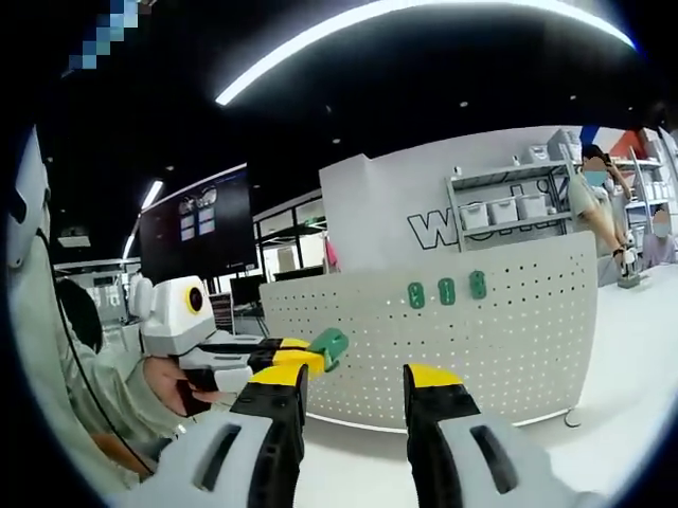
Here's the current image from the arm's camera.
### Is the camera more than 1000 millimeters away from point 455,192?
Yes

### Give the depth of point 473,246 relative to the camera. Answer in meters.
It's roughly 2.463 meters from the lens.

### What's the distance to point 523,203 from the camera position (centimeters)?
Point 523,203 sits about 172.7 centimeters away.

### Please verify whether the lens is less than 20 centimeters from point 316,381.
No

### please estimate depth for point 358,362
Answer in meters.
It's roughly 0.409 meters from the lens.

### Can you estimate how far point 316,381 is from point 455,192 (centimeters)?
They're about 267.3 centimeters apart.

